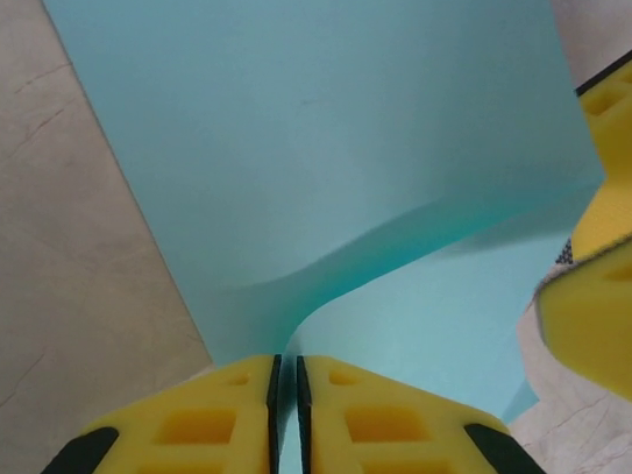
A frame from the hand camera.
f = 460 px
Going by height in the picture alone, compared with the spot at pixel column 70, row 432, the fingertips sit higher.
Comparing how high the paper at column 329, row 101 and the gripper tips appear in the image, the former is higher.
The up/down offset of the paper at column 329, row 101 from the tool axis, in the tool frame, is 2 inches up.
